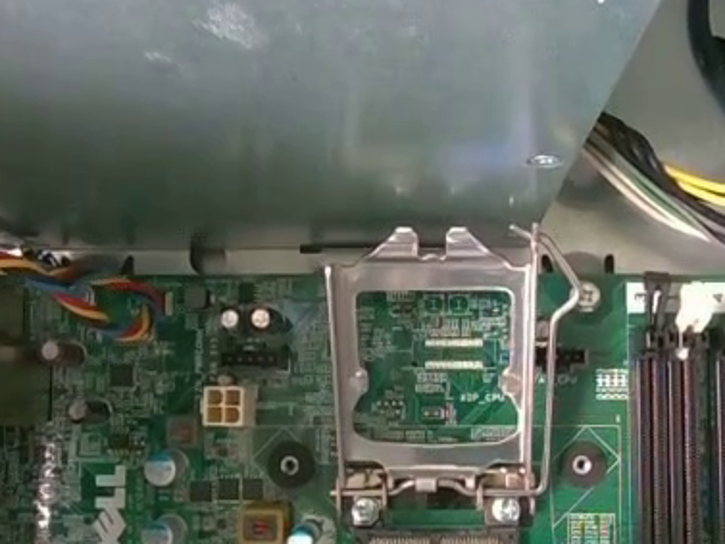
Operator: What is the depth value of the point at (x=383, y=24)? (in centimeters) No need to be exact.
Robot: 9 centimeters
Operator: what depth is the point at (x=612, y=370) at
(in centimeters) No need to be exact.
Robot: 19 centimeters
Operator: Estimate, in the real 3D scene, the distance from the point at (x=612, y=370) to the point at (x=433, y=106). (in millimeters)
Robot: 108 millimeters
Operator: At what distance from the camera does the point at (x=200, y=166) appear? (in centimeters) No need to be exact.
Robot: 14 centimeters
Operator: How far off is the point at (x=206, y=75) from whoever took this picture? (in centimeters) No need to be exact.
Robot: 10 centimeters
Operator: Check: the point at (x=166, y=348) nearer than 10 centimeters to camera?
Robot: no
